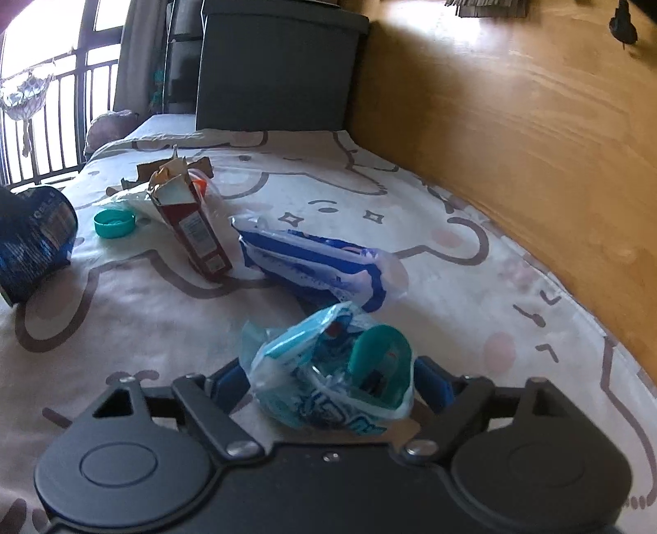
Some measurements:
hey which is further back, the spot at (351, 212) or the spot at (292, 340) The spot at (351, 212).
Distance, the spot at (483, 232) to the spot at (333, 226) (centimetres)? 19.1 centimetres.
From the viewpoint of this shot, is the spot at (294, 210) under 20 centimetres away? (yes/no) No.
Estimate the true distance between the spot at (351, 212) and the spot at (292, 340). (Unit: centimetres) 27.7 centimetres.
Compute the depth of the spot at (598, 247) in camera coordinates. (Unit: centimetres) 23.4 centimetres.
